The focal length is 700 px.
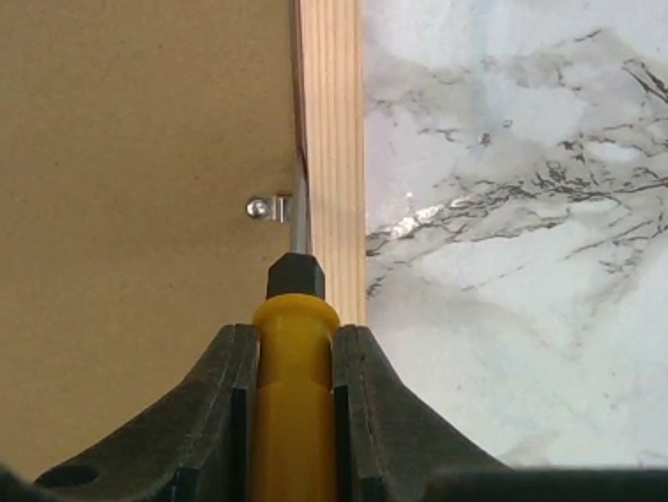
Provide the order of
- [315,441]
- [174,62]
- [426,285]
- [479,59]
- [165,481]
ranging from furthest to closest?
[426,285], [479,59], [174,62], [315,441], [165,481]

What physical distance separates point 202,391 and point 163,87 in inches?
4.12

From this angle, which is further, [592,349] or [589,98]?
[592,349]

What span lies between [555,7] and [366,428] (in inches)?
6.19

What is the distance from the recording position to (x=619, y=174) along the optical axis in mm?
222

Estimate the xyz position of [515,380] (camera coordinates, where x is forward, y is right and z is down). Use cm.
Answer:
(24.4, 6.4, 4.6)

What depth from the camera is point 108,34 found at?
17.5cm

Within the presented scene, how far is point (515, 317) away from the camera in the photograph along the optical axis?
0.770 feet

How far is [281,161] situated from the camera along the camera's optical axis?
0.634 feet

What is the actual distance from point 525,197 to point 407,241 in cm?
4.0

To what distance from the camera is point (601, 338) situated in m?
0.243

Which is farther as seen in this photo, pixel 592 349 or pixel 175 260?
pixel 592 349

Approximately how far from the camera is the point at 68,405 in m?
0.209

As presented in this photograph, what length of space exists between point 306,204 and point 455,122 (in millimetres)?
51

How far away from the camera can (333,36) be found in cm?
18.3

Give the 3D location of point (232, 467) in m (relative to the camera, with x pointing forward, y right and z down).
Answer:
(0.087, -0.013, 0.027)

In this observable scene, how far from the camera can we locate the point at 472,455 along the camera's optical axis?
0.080 metres

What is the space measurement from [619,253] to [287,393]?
0.159 meters

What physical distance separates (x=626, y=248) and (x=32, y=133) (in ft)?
0.612

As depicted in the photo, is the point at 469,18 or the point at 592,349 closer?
the point at 469,18

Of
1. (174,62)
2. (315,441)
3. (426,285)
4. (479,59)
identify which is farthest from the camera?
(426,285)

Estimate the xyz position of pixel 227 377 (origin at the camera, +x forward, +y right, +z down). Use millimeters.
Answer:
(109, -17, 20)

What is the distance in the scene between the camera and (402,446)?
0.082 metres
